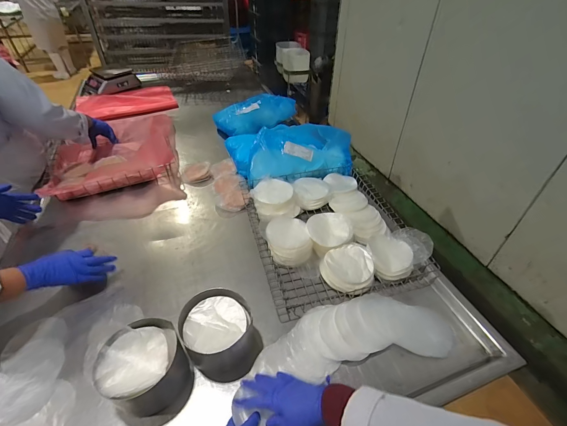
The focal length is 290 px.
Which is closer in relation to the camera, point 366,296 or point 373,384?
point 373,384

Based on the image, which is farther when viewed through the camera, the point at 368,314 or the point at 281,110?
the point at 281,110

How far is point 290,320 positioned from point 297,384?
181mm

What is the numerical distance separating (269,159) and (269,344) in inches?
25.04

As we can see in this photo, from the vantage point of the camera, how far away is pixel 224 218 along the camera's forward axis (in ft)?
3.168

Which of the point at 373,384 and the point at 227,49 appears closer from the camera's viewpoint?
the point at 373,384

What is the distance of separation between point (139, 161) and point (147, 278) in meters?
0.500

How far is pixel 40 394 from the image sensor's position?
582 mm

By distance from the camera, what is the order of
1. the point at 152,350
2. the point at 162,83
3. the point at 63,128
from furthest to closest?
the point at 162,83 > the point at 63,128 > the point at 152,350

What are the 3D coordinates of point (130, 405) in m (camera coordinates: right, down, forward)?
(-0.279, 0.350, 0.538)

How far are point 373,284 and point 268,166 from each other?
0.546m

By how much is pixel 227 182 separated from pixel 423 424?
927 mm

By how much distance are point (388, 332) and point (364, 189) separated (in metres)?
0.512

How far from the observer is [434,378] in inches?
24.56

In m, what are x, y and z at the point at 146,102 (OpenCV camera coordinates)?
(-0.796, -0.638, 1.712)

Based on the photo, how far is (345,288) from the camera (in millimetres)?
743

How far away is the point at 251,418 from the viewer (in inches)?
20.70

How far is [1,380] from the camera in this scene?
60.4 centimetres

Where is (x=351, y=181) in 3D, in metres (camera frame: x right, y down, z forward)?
(0.252, -0.116, 1.088)

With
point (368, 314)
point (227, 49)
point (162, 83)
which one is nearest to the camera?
point (368, 314)

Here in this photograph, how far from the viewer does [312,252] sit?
84.1 centimetres

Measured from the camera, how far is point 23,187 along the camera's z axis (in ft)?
3.485

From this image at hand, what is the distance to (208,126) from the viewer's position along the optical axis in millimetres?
1478
